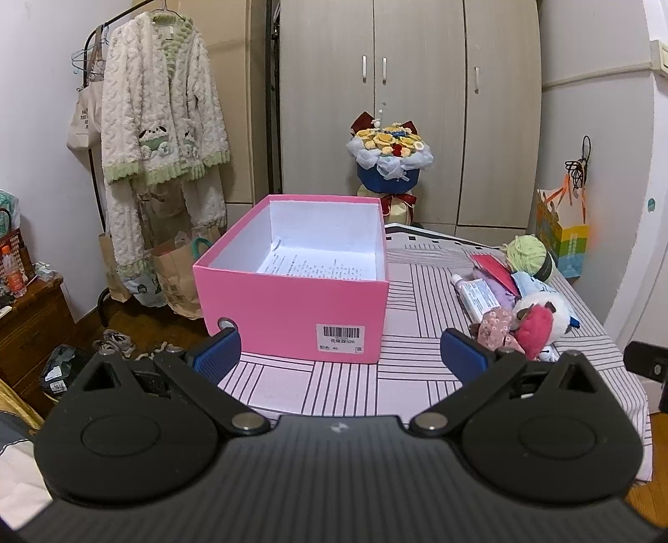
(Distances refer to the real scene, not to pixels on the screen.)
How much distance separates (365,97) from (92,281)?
1564mm

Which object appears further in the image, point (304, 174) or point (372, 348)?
point (304, 174)

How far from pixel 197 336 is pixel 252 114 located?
3.396 feet

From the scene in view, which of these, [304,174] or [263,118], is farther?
[263,118]

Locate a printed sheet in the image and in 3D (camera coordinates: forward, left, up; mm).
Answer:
(309,267), at (538, 48, -17)

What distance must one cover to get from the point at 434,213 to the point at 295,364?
102.3 centimetres

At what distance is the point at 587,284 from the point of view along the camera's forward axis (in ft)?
2.426

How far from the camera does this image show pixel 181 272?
3.677 ft

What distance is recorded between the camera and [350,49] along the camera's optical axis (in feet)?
3.167

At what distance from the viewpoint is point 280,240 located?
23.40 inches

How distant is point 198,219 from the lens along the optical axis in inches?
50.73

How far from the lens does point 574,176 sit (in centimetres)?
76.2

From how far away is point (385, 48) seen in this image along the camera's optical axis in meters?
0.951

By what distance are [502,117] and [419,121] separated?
0.349 m

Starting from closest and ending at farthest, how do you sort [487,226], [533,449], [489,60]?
[533,449] → [489,60] → [487,226]

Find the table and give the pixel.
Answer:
[334,388]

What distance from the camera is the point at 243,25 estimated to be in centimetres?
101.4

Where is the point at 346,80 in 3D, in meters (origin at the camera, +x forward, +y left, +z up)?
(1.017, -0.036, 0.651)

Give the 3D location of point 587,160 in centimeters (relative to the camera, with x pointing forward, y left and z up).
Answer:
(73.2, -81.4, 31.6)
